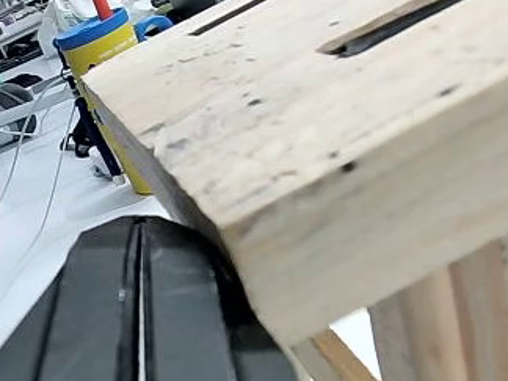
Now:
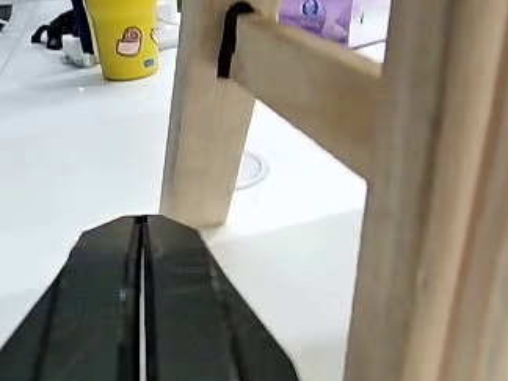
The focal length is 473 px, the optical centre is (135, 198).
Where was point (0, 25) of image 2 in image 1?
[29, 137]
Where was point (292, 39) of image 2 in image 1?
hidden
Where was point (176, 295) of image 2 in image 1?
on the gripper
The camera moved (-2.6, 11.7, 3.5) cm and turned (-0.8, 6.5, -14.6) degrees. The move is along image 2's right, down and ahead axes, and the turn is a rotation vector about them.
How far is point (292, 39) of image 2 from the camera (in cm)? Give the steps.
Match in image 1: hidden, so can't triangulate
Estimated depth ~ 13.6 cm
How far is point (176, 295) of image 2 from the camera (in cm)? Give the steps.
Match in image 1: it moves with the camera, so can't triangulate
Estimated depth ~ 7.3 cm
